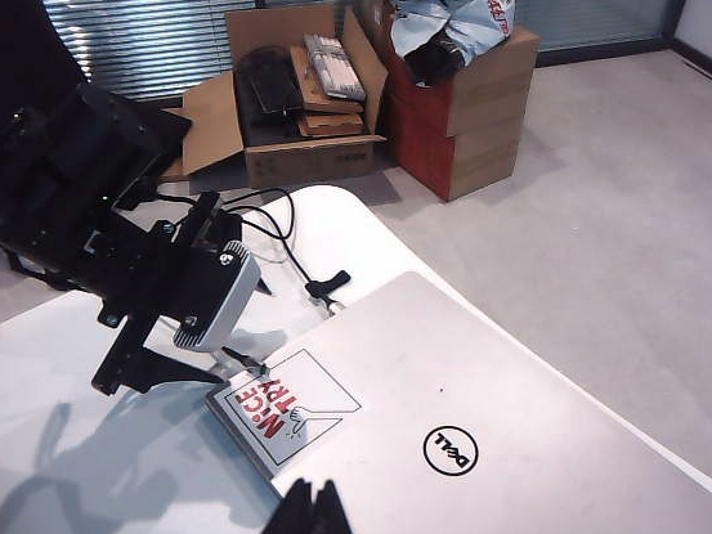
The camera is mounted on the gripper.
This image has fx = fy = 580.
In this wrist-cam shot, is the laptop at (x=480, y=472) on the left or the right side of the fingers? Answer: Right
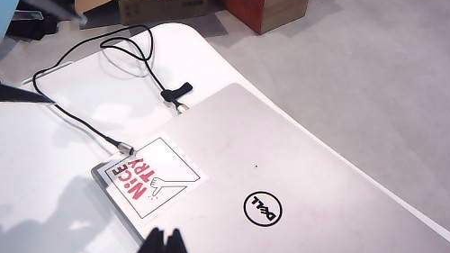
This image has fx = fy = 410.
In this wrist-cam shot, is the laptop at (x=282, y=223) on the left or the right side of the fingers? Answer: Right
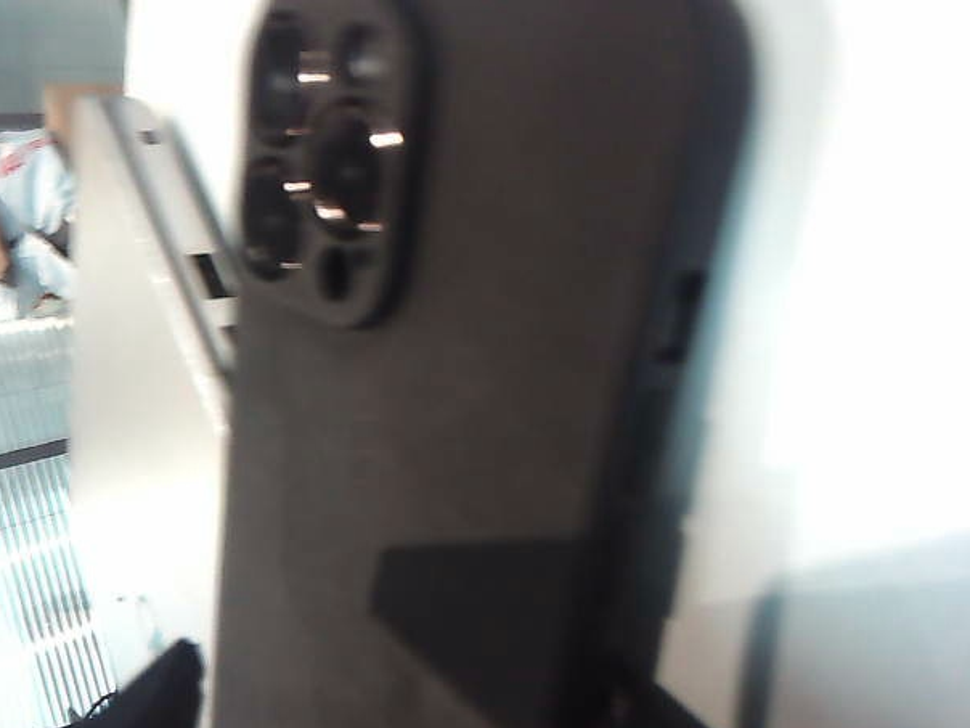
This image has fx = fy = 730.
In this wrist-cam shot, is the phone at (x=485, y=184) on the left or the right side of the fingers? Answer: Right
